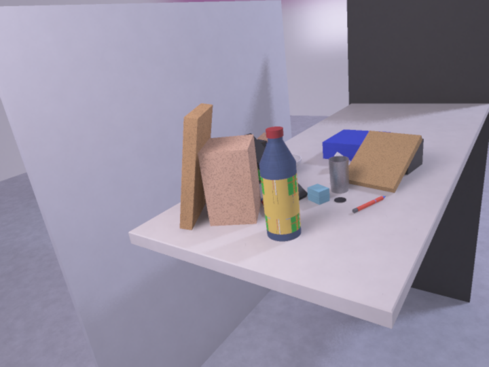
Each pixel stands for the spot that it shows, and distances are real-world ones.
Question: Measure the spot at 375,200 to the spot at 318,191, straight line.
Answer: 12 cm

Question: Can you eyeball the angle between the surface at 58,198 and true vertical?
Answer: 0 deg

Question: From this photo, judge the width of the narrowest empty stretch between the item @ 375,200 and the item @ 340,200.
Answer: 4 cm

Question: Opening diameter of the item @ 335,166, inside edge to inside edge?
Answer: 4 cm

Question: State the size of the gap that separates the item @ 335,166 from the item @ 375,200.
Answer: 8 cm

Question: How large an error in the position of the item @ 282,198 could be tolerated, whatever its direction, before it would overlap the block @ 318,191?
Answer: 10 cm

